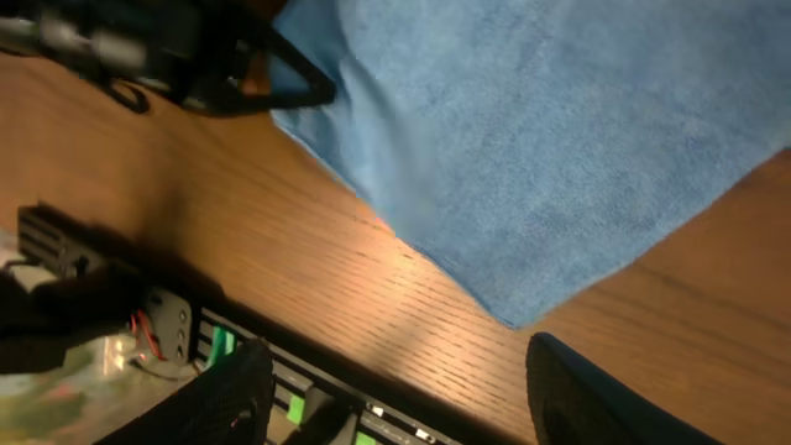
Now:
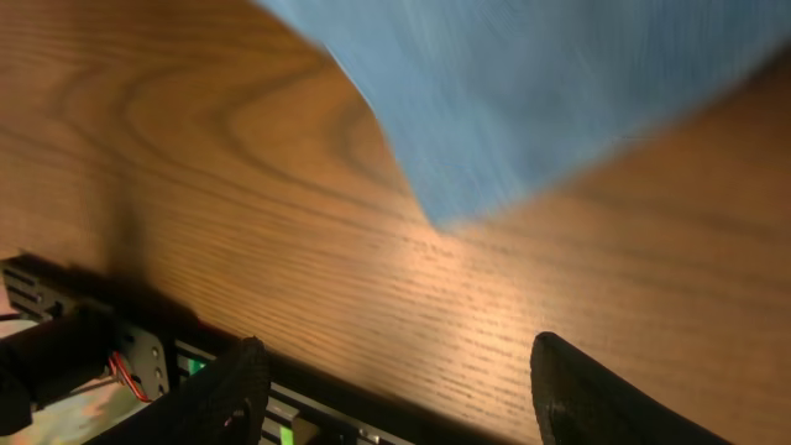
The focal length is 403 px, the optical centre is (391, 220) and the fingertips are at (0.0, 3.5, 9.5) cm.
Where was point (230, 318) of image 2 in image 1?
[256, 296]
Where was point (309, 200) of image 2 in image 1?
[357, 210]
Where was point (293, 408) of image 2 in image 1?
[308, 379]
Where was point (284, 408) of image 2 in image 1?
[300, 379]
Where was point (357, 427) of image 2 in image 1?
[365, 400]
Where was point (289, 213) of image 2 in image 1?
[336, 217]
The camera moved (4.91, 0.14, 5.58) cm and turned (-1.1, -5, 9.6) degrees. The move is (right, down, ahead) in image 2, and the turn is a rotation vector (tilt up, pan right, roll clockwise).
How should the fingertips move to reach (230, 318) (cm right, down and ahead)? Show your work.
Match in image 1: (256, 296)
Lens distortion: small
Without the rotation = (256, 296) rotated by (1.1, 5, -9.6) degrees = (308, 304)
Shift in x = 308 - 230 = 78 px
Pixels from centre = 308 - 391 = -83 px
Depth = (focal length · move right - pixels from centre · move ahead) / shift = (403 · 4.91 - (-83) · 5.58) / 78 = (1978.73 - (-463.14)) / 78 = 2441.87 / 78 = 31.3 cm
Right of the camera = (x - centre x) · depth / focal length = (230 - 391) · 31.3 / 403 = -12.5 cm
Down from the camera = (y - centre y) · depth / focal length = (318 - 220) · 31.3 / 403 = 7.6 cm
Offset = (right, down, depth) - fingertips = (-12.5, 7.6, 31.3) - (0.0, 3.5, 9.5) = (-12.5, 4.1, 21.8) cm
Between the fingers? no
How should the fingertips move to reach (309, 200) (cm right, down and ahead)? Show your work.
Match in image 1: (357, 210)
Lens distortion: small
Without the rotation = (357, 210) rotated by (1.1, 5, -9.6) degrees = (390, 205)
Shift in x = 390 - 309 = 81 px
Pixels from centre = 390 - 391 = -1 px
Depth = (focal length · move right - pixels from centre · move ahead) / shift = (403 · 4.91 - (-1) · 5.58) / 81 = (1978.73 - (-5.58)) / 81 = 1984.31 / 81 = 24.5 cm
Right of the camera = (x - centre x) · depth / focal length = (309 - 391) · 24.5 / 403 = -5.0 cm
Down from the camera = (y - centre y) · depth / focal length = (200 - 220) · 24.5 / 403 = -1.2 cm
Offset = (right, down, depth) - fingertips = (-5.0, -1.2, 24.5) - (0.0, 3.5, 9.5) = (-5.0, -4.7, 15.0) cm
Between the fingers? no
